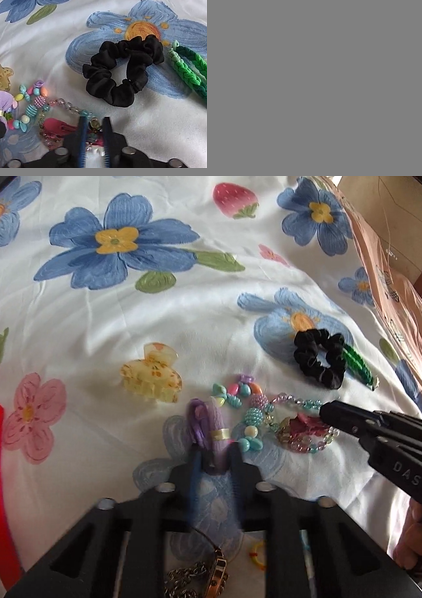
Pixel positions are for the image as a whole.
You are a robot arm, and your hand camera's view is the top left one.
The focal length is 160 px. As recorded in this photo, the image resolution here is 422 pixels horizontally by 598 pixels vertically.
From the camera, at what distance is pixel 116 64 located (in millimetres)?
143

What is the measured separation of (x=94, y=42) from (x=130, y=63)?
0.211 ft

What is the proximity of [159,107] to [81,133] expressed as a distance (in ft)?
0.224

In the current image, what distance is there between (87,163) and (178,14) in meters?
0.222

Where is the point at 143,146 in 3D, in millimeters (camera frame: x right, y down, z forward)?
(32, 49, 113)

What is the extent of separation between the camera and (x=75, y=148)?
0.083 m

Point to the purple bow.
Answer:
(3, 105)

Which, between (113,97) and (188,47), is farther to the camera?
(188,47)

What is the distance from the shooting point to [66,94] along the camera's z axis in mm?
150

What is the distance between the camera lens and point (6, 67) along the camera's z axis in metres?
0.192

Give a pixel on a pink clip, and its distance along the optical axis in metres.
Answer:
(57, 126), 0.132 metres

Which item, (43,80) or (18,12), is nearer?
(43,80)

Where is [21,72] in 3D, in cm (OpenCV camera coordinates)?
(-10.5, -1.4, 17.9)

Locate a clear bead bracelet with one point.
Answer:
(64, 105)

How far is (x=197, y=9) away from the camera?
0.653 feet

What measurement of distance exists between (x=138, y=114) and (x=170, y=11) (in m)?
0.169

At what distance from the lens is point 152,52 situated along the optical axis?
0.126 m

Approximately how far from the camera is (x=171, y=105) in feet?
0.404

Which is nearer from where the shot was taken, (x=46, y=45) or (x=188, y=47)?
(x=188, y=47)

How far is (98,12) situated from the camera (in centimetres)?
21.8
